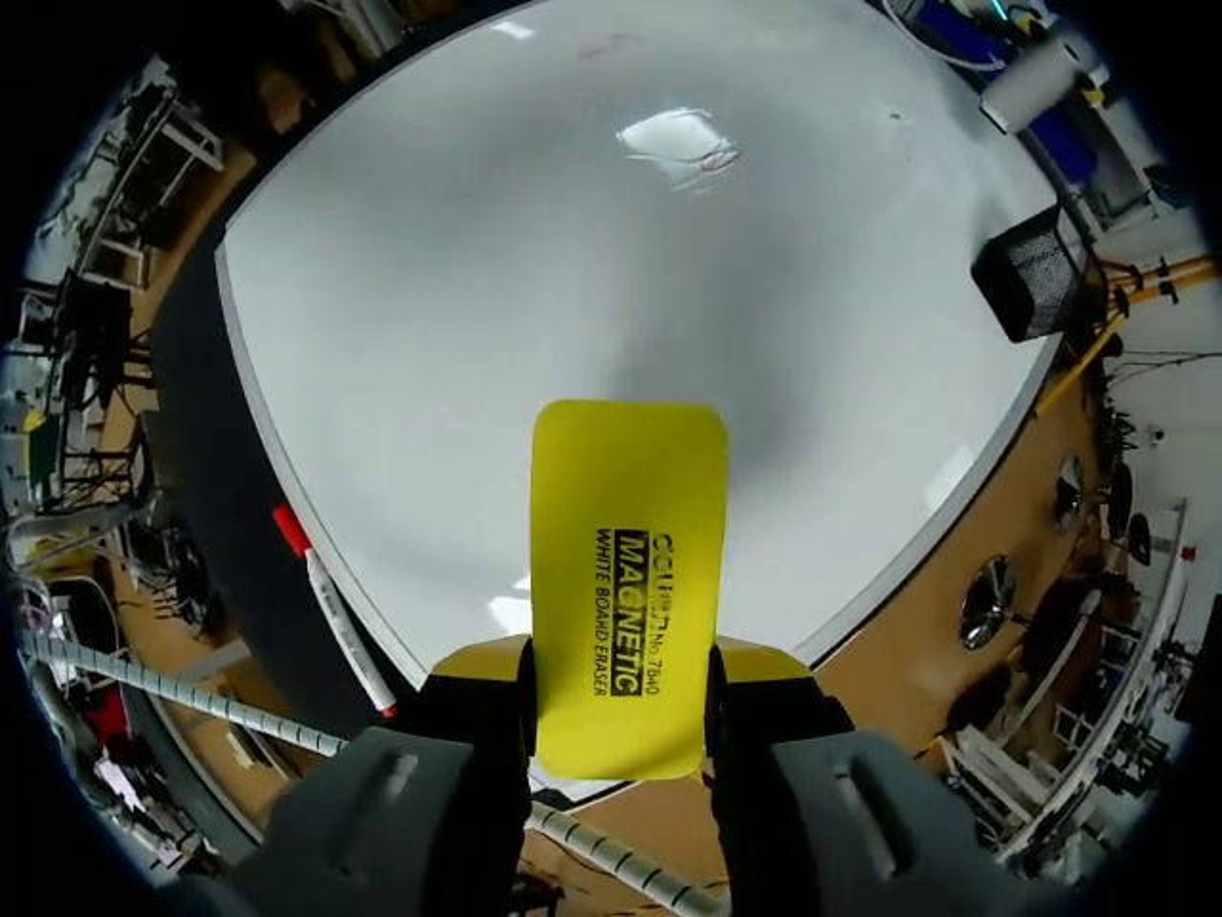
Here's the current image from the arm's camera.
The real-world width of the yellow eraser is close to 4 cm.
Of the two, the marker and the yellow eraser, the farther is the marker.
